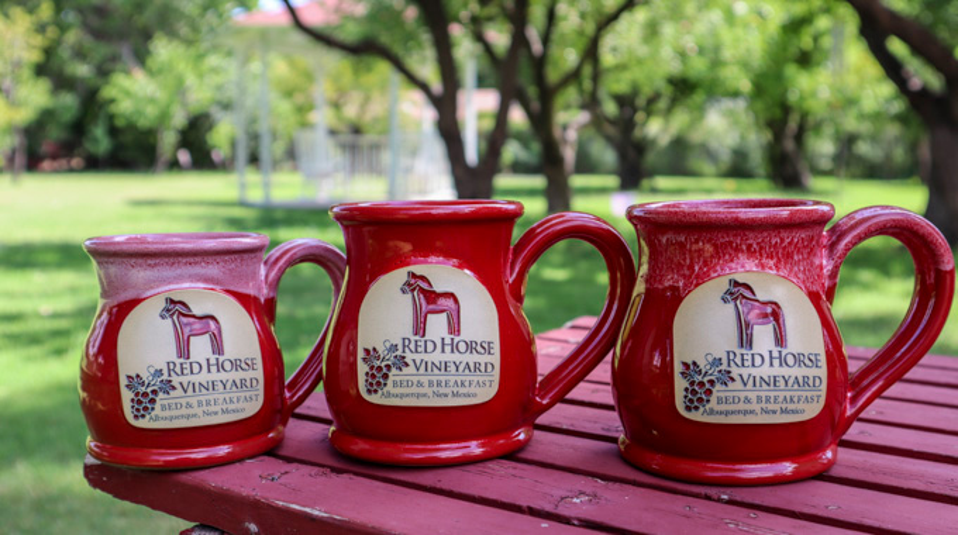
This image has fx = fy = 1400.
**For a 81 mm opening, is the red ceramic mug at (757,335) narrow enough? Reply YES or NO.**
NO

**Not the length, the width: how wide is the mug handle at (920,307) (mm)?**
Approximately 48 mm

**Give an estimate of the overall length of the mug handle at (920,307). Give it in mm.**
Approximately 92 mm

**Okay, and how long is the mug base at (729,469) (mm)?**
Approximately 80 mm

**Please tell me the depth of the mug rim at (733,211) as seen from the camera. Give it in mm.**
Approximately 525 mm

